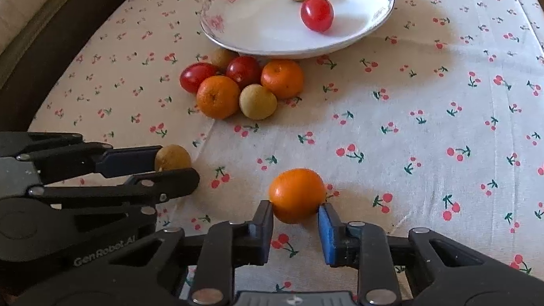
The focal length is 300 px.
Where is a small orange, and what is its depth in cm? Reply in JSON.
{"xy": [296, 193], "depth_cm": 14.0}
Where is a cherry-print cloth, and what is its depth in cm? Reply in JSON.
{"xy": [446, 123], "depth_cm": 20.2}
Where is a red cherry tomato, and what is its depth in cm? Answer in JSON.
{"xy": [316, 12], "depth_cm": 24.1}
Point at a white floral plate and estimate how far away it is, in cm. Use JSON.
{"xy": [248, 16], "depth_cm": 28.7}
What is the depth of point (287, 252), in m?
0.173
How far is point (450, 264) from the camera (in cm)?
7.2
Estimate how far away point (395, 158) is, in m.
0.195
